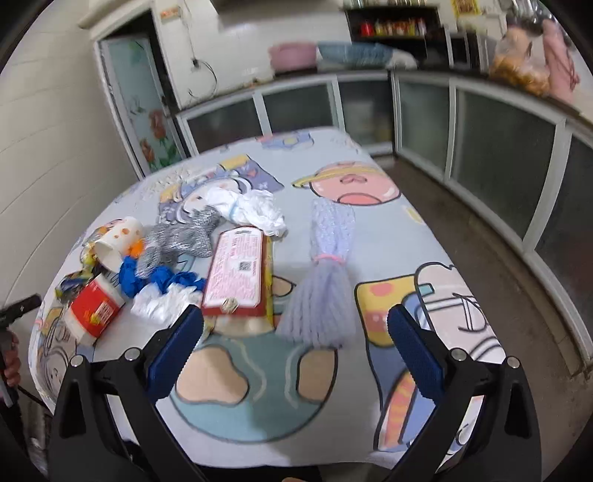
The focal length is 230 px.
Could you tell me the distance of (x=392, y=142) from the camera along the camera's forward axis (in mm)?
1431

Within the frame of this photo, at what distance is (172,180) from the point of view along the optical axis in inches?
21.67

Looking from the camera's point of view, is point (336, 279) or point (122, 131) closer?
point (336, 279)

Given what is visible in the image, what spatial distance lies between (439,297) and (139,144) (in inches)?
98.36

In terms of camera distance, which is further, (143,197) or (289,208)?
(143,197)

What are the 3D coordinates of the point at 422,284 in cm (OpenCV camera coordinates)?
(12.1, 4.1, 19.3)

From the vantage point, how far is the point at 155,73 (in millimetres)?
1611

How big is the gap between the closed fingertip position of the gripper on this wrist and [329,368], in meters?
0.069

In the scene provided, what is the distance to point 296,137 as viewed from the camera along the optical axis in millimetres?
599

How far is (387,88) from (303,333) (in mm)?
1599

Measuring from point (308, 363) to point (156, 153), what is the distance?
2543 mm

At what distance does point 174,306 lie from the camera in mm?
170

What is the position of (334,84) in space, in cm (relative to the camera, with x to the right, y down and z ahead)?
(22.2, -94.2, 112.4)

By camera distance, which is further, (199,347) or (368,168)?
(368,168)

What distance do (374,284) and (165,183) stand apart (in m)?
0.602

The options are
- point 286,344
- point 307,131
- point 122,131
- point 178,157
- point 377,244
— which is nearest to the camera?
point 286,344

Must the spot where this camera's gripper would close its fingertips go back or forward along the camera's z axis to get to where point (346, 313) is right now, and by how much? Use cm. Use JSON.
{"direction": "forward", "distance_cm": 4.0}

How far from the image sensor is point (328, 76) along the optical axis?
109.1 centimetres

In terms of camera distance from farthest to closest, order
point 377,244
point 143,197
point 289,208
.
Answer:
point 143,197
point 289,208
point 377,244

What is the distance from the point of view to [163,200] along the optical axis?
0.472 metres

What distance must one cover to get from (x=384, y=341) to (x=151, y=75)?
9.376 ft

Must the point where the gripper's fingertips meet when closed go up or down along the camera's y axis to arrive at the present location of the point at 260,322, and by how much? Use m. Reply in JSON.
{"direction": "down", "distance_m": 0.034}

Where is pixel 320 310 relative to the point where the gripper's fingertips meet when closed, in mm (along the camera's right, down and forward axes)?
(17, 17, 41)

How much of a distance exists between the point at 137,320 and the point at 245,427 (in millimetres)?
184

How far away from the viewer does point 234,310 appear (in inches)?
6.91

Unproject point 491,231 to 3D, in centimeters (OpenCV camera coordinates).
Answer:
(89.8, -4.5, 76.6)

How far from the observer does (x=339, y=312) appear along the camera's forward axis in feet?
0.554
